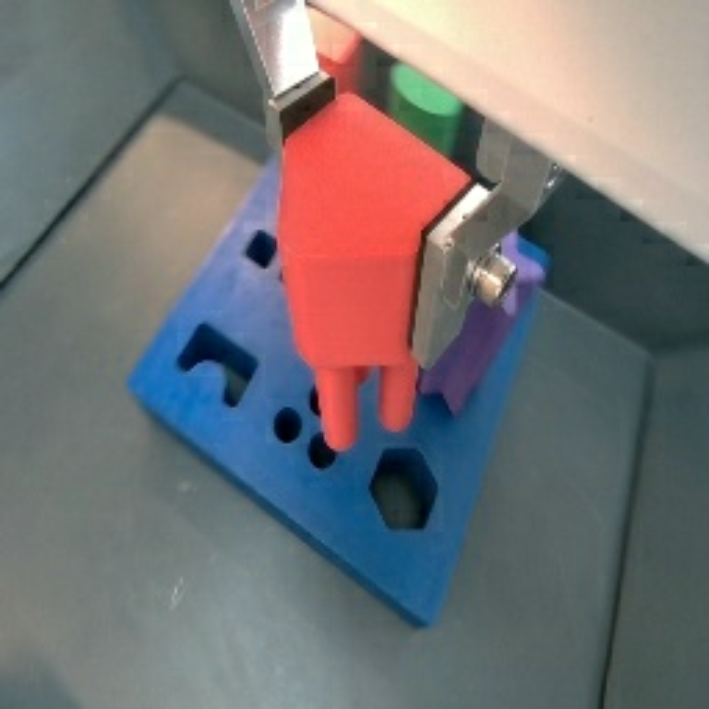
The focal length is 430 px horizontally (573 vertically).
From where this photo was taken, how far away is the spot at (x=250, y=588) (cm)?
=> It's roughly 29.6 cm from the lens.
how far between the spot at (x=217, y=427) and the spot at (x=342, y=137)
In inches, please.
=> It's about 7.6 in.
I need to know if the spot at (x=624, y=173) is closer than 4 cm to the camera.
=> no
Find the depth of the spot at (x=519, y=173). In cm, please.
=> The camera is 9.3 cm from the spot at (x=519, y=173).
